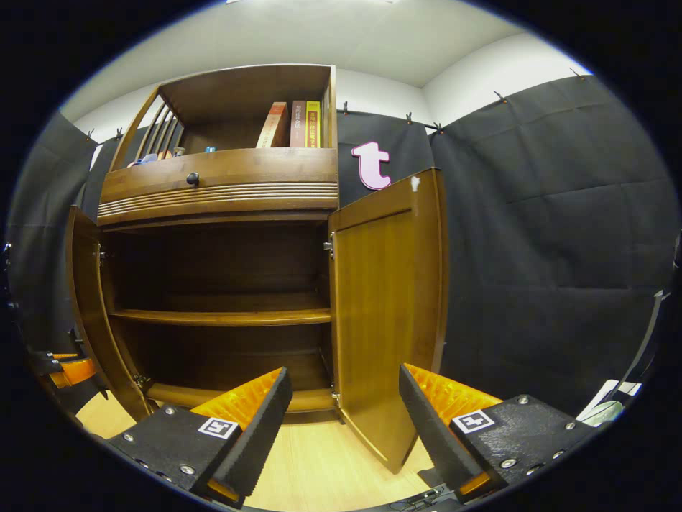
* **sensor-to-small knob at (191,179) distance:** 0.360 meters
* **depth order the cabinet at (218,191) vs point (471,326) - farther:** point (471,326)
* **nearer the camera, point (145,280) or point (331,177):** point (331,177)
* **lens-to-point (196,305) distance:** 0.593 meters
* **point (429,207) camera range:** 0.186 meters
